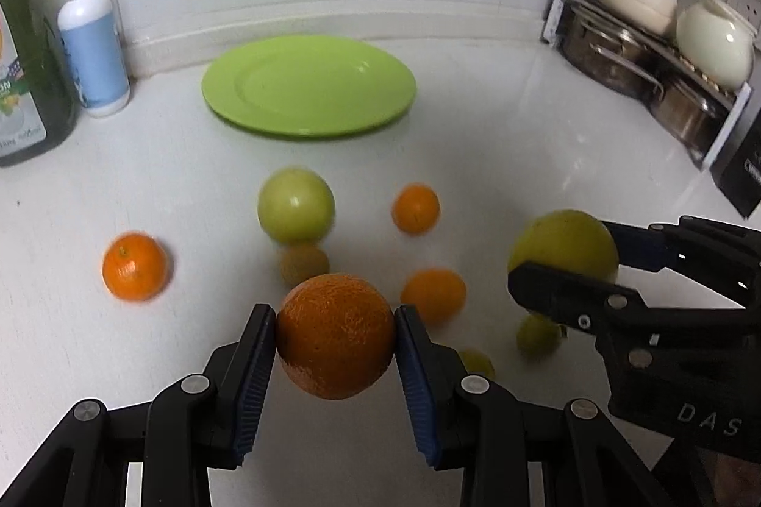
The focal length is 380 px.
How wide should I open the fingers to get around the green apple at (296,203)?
0.046 m
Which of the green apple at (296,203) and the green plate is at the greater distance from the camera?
The green plate
